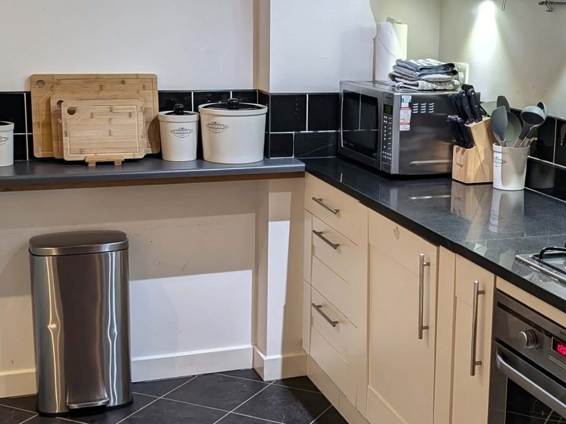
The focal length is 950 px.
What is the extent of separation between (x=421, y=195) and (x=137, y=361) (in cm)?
143

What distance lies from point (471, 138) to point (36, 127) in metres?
1.59

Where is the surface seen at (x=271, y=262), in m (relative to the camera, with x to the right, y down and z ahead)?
(-0.04, 0.20, 3.75)

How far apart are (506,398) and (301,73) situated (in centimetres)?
182

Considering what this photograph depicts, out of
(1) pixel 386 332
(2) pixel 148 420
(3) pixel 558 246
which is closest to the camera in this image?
(3) pixel 558 246

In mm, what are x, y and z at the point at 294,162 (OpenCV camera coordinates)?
(45, -187, 3608)

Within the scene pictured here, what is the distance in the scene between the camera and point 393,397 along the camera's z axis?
2926mm

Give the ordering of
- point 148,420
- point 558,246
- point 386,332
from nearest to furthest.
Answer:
point 558,246 → point 386,332 → point 148,420

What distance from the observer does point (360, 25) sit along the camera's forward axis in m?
3.75

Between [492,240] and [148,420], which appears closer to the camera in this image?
[492,240]

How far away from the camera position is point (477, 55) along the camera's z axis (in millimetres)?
3528

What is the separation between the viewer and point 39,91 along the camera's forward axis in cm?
351

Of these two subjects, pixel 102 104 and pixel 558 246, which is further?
pixel 102 104

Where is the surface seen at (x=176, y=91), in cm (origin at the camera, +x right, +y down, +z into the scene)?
(-41, -47, 369)

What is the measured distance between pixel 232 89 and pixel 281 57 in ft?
0.81

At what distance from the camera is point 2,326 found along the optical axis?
12.0ft

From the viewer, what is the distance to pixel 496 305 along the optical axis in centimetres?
227

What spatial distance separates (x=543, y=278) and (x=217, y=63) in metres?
1.97

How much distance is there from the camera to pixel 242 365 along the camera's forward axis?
396 centimetres

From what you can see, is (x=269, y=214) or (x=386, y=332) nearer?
(x=386, y=332)

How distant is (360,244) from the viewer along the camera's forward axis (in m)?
3.12

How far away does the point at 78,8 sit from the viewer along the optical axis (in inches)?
139

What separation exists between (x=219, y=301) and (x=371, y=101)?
107 cm
